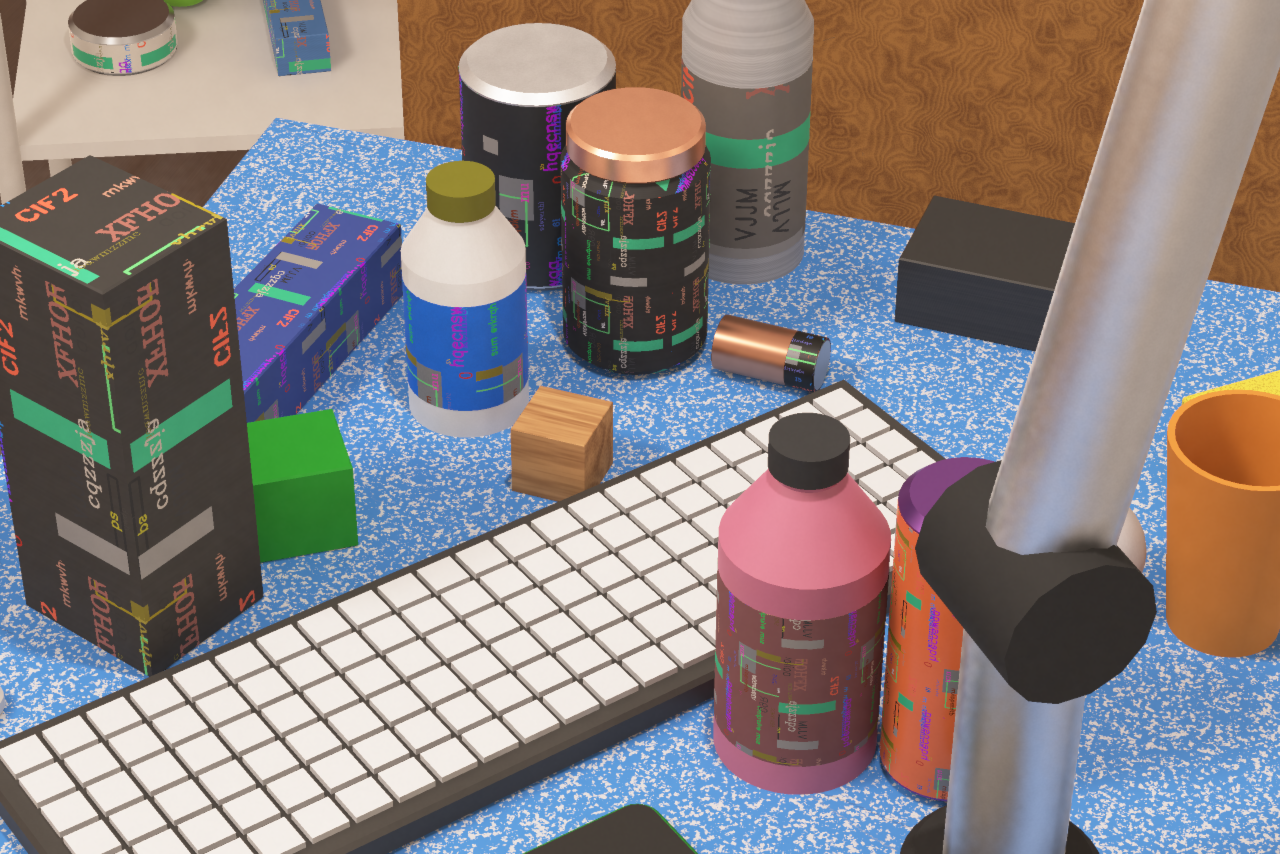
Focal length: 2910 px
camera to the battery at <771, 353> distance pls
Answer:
About 132.9 centimetres.
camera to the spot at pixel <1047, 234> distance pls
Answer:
About 138.0 centimetres.
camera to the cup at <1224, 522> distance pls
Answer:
About 114.5 centimetres.
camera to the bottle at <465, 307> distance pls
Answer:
About 126.9 centimetres.
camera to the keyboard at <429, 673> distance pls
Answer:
About 115.9 centimetres.
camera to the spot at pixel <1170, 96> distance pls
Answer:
About 85.6 centimetres.
